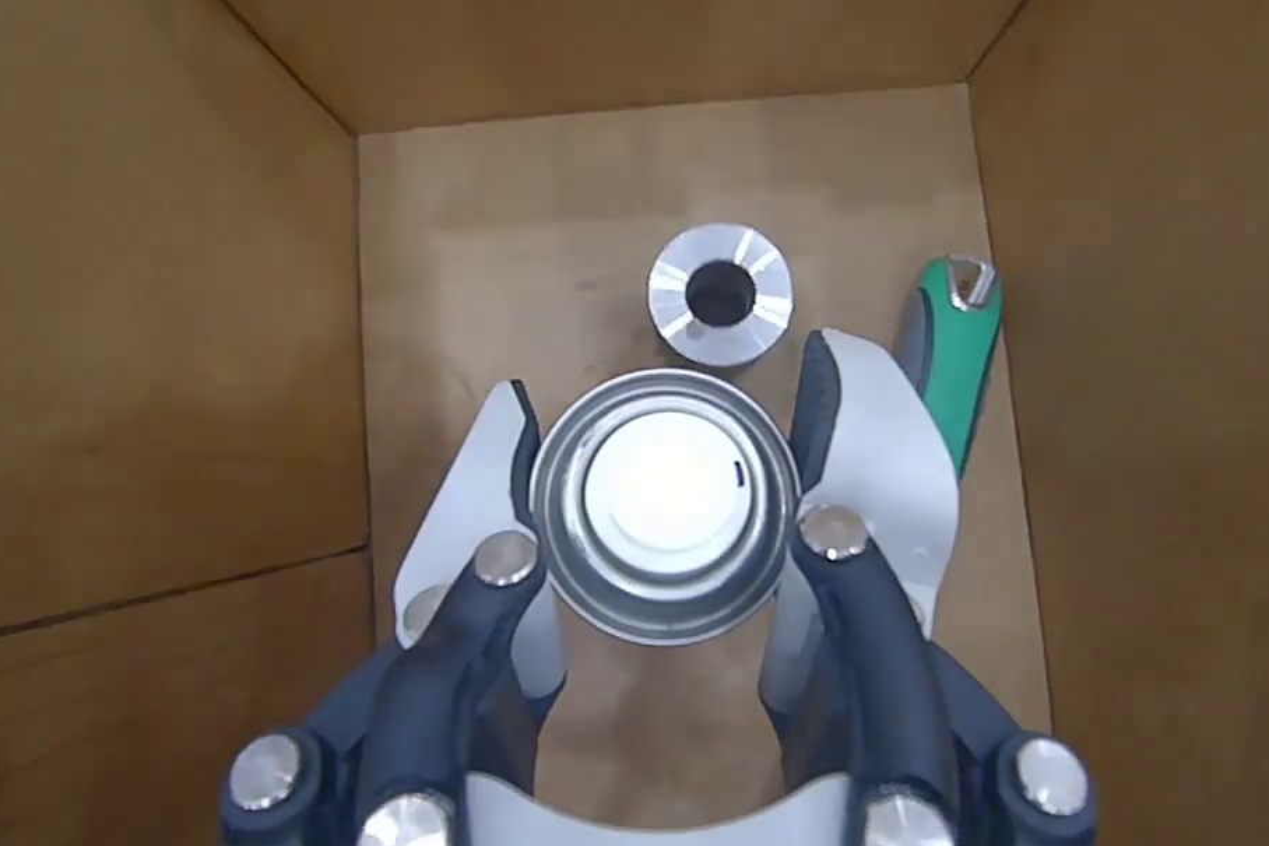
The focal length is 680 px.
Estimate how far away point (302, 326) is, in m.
0.195
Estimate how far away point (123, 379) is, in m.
0.128
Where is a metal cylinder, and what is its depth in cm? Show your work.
Pixel: (661, 497)
Endpoints: (665, 369), (665, 643)
Size in the image = 643 - 369 = 274 px
Real size: about 4.1 cm
Distance from the camera = focal length * real size / size in the image = 680 * 4.1 / 274 = 10.2 cm
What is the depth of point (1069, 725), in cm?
21.3
